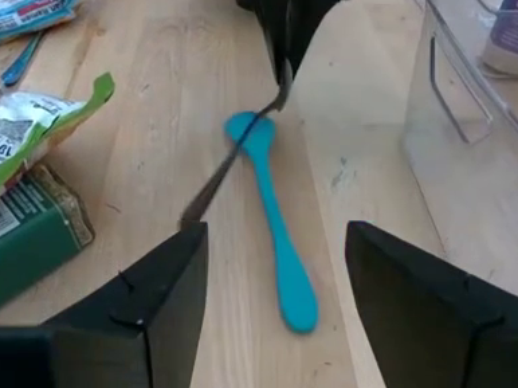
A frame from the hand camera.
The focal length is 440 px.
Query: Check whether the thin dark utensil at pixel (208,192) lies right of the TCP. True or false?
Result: false
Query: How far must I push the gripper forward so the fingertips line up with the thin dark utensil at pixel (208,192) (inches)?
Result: 6.5 in
